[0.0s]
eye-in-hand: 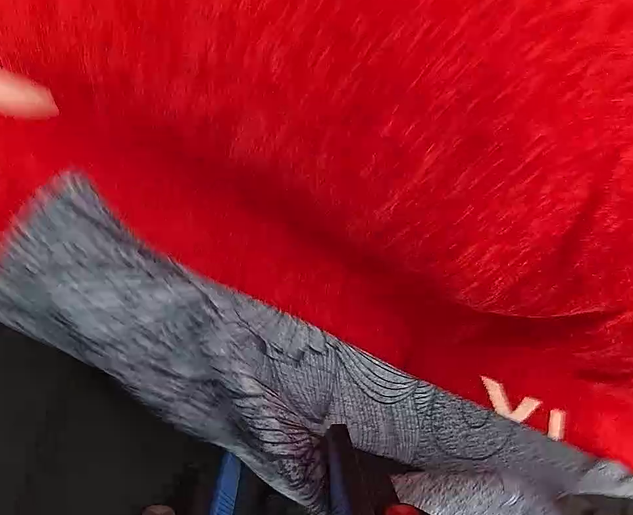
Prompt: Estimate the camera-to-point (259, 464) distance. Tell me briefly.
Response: Estimated at 13.5 centimetres.

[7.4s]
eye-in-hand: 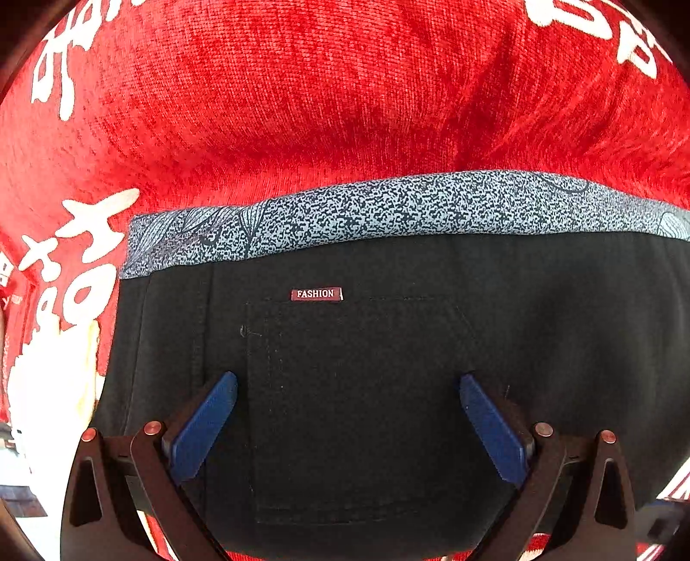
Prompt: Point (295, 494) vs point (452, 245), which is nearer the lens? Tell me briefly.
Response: Point (295, 494), it seems.

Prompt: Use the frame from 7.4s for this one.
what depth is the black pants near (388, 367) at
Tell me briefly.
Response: 12.1 centimetres or so.

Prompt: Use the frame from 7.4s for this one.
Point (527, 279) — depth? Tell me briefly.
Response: It's roughly 13.0 centimetres from the lens.

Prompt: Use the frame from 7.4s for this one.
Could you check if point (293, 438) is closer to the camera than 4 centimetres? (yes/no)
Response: No

